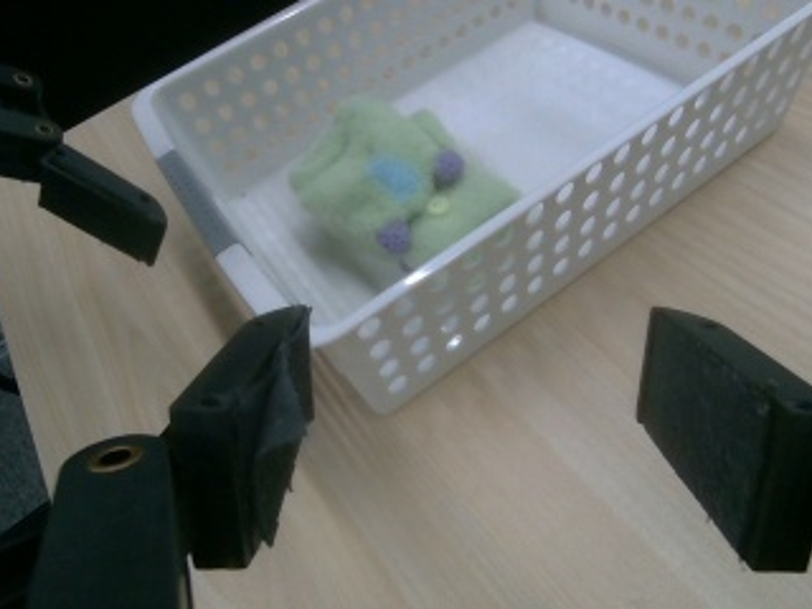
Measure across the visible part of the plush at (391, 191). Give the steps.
Actual size ≈ 7.9 cm
Edges: (343, 243), (446, 133)
Size in pixels = √((446 - 343)² + (243 - 133)²) = 151 px
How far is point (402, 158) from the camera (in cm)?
26.1
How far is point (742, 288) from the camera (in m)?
0.247
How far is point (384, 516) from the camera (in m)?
0.222
